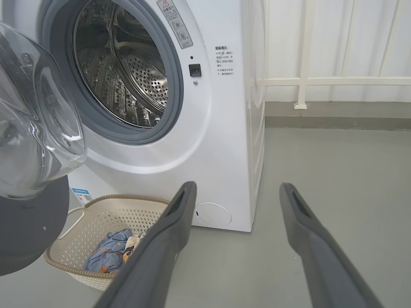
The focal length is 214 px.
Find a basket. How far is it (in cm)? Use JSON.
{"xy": [115, 213], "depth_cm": 62.1}
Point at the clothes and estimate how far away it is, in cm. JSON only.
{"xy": [105, 259], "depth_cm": 50.1}
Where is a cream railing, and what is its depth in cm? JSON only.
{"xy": [385, 81], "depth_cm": 100.2}
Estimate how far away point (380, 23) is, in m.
0.928
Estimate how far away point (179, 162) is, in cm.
49.9
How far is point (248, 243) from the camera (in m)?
0.579
